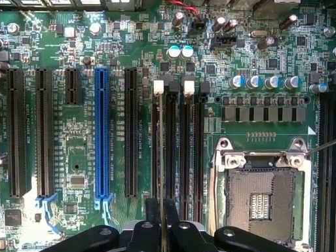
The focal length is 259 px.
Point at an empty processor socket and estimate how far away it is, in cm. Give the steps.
Position in the image: (262, 204)
Opposite edges: (227, 201), (292, 205)
Apparent size = √((292 − 227)² + (205 − 201)²) = 65 px
Physical size ≈ 4.8 cm
Depth = focal length × physical size / apparent size = 259 × 4.8 / 65 = 19.1 cm
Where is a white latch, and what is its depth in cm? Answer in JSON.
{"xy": [158, 87], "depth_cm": 16.9}
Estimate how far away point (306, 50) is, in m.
0.188
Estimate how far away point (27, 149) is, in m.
0.186
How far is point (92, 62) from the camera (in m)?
0.186
